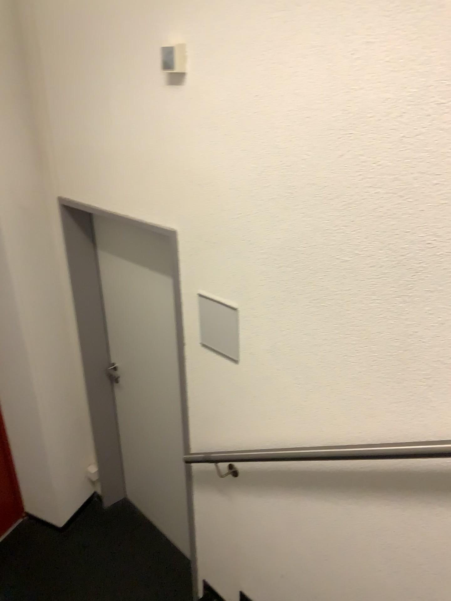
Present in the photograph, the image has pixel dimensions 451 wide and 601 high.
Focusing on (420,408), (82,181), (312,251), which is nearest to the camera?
(420,408)

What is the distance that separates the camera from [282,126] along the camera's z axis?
1351 mm

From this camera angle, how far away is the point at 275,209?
1452mm

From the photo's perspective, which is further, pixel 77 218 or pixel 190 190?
pixel 77 218

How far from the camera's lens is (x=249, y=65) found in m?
1.38

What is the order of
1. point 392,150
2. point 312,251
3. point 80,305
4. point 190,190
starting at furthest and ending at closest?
1. point 80,305
2. point 190,190
3. point 312,251
4. point 392,150

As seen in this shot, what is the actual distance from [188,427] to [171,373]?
1.01 ft

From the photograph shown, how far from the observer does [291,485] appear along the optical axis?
1750mm

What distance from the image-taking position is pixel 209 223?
5.51 feet

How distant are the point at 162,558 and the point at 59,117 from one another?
95.3 inches

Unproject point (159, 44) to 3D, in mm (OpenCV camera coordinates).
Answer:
(-210, -810, 1622)

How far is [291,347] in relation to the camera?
5.11 feet

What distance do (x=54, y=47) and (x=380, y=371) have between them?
1841 mm

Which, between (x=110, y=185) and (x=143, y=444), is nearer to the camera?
(x=110, y=185)

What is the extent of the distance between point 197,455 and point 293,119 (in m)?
1.45

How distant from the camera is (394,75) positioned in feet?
3.60

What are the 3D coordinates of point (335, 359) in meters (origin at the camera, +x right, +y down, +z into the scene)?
(0.32, 0.19, 1.44)

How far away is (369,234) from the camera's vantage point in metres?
1.25

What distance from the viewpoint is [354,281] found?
1321mm

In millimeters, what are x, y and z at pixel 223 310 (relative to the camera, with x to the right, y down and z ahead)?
(-5, 56, 1740)

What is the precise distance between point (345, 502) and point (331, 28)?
1.35 metres

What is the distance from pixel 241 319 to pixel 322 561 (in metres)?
0.89

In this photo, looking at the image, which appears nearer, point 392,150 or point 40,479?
point 392,150
